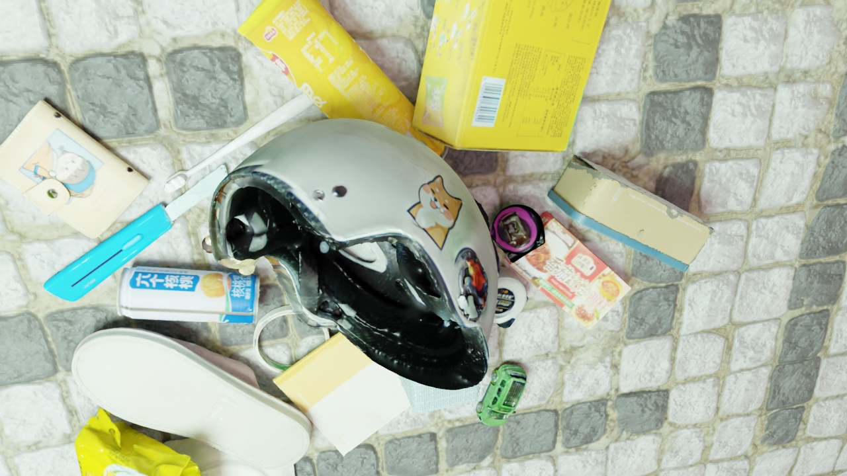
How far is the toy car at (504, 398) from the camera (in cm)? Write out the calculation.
Endpoints: (517, 363), (487, 425)
Actual size ≈ 8.8 cm
Size in the image = √((517 − 487)² + (425 − 363)²) = 69 px
Focal length ≈ 610 px
Distance from the camera = focal length × actual size ÷ size in the image = 610 × 8.8 ÷ 69 = 77.8 cm
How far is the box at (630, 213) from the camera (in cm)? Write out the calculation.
Endpoints: (559, 178), (699, 252)
Actual size ≈ 17.7 cm
Size in the image = √((699 − 559)² + (252 − 178)²) = 158 px
Distance from the camera = focal length × actual size ÷ size in the image = 610 × 17.7 ÷ 158 = 68.3 cm
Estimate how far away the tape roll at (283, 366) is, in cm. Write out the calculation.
Endpoints: (269, 369), (326, 327)
Actual size ≈ 8.1 cm
Size in the image = √((326 − 269)² + (369 − 327)²) = 71 px
Distance from the camera = focal length × actual size ÷ size in the image = 610 × 8.1 ÷ 71 = 69.6 cm
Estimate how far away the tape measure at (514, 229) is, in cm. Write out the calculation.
Endpoints: (495, 243), (540, 215)
Actual size ≈ 5.8 cm
Size in the image = √((540 − 495)² + (243 − 215)²) = 53 px
Distance from the camera = focal length × actual size ÷ size in the image = 610 × 5.8 ÷ 53 = 66.8 cm
